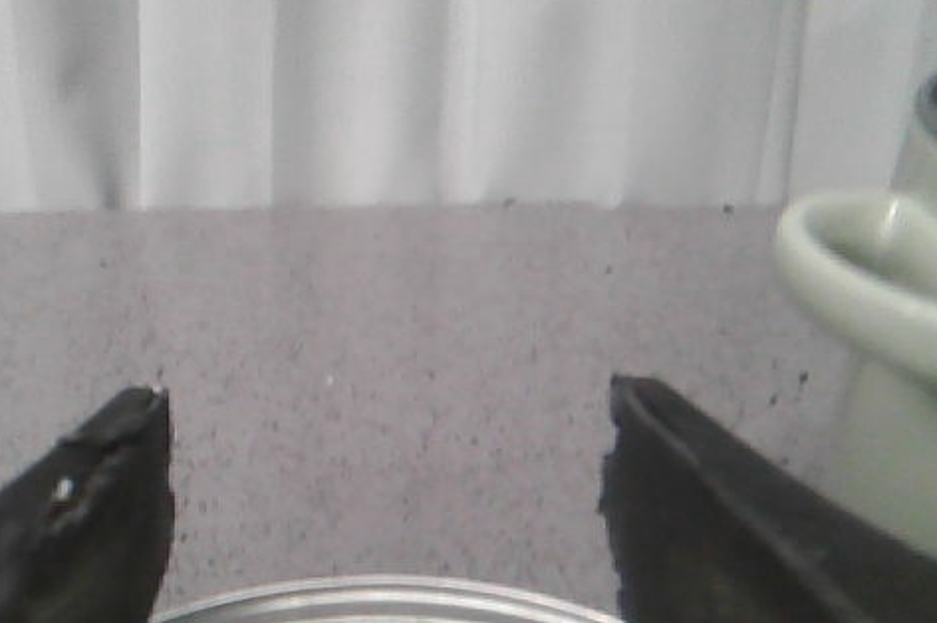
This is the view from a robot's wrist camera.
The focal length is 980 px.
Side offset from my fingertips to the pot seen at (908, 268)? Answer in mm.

Right: 103 millimetres.

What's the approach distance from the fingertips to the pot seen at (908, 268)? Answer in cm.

7.8 centimetres.

